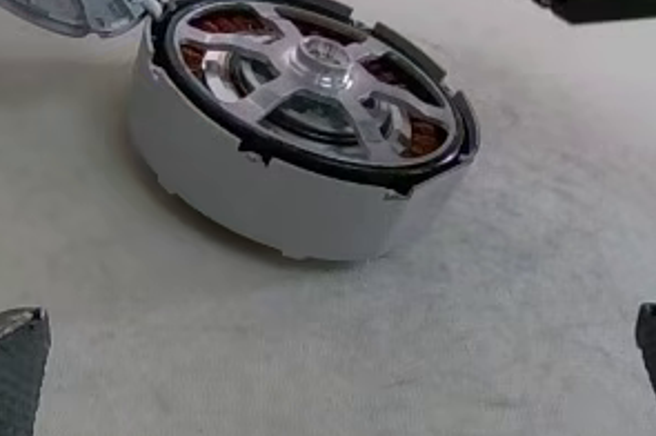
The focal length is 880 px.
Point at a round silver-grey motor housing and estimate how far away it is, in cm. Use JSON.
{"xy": [303, 127], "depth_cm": 20.5}
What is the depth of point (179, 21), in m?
0.221
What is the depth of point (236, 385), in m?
0.174
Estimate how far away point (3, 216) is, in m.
0.185
